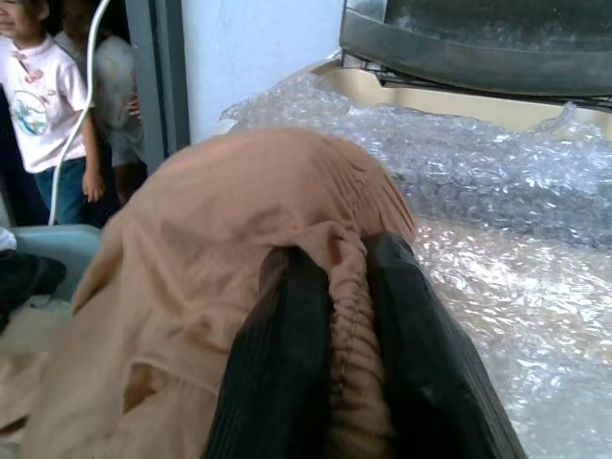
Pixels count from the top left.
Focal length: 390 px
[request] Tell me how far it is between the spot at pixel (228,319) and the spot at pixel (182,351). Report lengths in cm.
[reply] About 1.6 cm.
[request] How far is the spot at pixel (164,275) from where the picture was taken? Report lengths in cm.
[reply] About 11.3 cm.
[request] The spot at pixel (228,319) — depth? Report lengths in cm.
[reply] About 9.3 cm.
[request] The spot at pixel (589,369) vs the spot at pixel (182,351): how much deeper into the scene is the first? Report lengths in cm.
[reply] About 7.1 cm.
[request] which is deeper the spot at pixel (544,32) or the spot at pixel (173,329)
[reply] The spot at pixel (544,32).
